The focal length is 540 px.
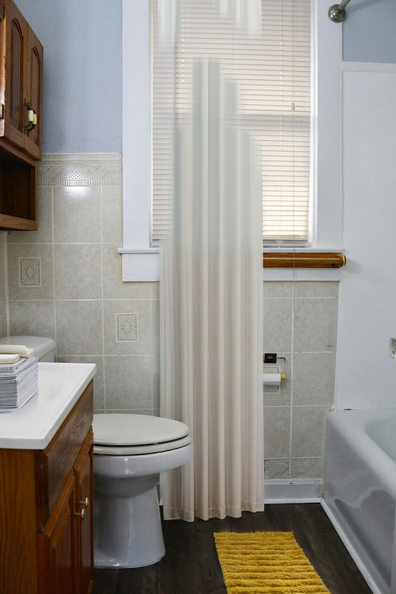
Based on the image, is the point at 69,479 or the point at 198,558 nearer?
the point at 69,479

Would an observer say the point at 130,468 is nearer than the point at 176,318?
Yes

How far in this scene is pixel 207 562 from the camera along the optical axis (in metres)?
2.04

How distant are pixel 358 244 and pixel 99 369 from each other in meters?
1.30

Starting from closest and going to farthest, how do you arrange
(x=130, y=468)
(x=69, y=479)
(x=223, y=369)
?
(x=69, y=479)
(x=130, y=468)
(x=223, y=369)

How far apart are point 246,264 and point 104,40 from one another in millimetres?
1148

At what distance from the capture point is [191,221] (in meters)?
2.20

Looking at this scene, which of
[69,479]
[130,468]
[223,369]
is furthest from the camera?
[223,369]

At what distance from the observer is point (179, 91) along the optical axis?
218 centimetres

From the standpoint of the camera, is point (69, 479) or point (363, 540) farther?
point (363, 540)

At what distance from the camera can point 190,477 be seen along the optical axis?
7.45 feet

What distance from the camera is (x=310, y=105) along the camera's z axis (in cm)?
239

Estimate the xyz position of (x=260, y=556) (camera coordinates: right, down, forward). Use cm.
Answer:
(24, 99, 208)

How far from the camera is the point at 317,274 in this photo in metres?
2.44

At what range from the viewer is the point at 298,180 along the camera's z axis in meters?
2.40

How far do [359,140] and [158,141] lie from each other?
36.0 inches

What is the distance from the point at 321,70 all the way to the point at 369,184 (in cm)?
54

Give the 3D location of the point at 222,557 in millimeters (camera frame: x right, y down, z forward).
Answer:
(93, 986, 2063)

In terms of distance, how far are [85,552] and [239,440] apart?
874mm

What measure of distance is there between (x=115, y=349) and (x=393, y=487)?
49.2 inches

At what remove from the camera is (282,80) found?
235 cm

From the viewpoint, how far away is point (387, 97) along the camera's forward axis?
7.93 feet

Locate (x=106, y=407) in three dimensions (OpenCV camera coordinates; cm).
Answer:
(-41, 50, 244)
